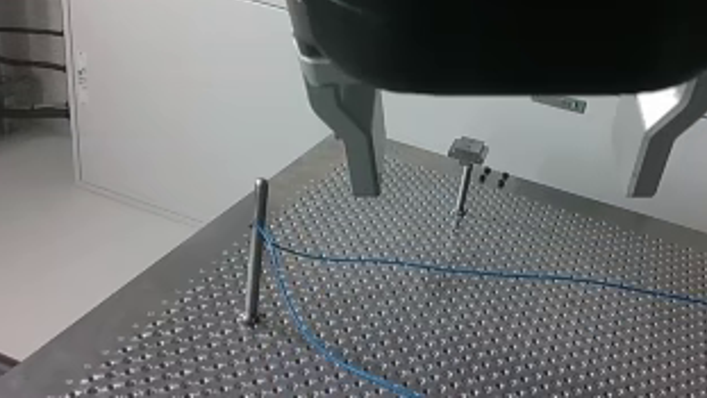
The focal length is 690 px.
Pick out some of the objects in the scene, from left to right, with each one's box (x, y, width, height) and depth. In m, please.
1. metal post: [241, 180, 27, 145]; 0.675 m
2. metal clamp post: [448, 136, 41, 82]; 0.856 m

